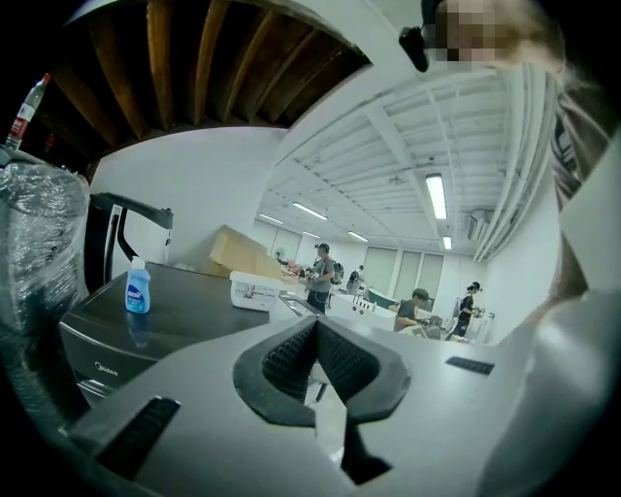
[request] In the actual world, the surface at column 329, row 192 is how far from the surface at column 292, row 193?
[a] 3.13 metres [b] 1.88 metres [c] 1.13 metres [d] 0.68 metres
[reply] c
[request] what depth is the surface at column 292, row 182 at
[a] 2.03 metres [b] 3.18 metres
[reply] b
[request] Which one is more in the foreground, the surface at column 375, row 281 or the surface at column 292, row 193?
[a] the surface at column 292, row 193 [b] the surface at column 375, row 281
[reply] a
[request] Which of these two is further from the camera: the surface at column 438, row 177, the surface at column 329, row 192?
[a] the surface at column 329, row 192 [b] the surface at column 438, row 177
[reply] a
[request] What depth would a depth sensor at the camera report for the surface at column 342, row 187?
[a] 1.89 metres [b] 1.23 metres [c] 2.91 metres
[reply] c
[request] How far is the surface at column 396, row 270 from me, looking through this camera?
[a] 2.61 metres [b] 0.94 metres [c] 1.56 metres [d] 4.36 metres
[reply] d
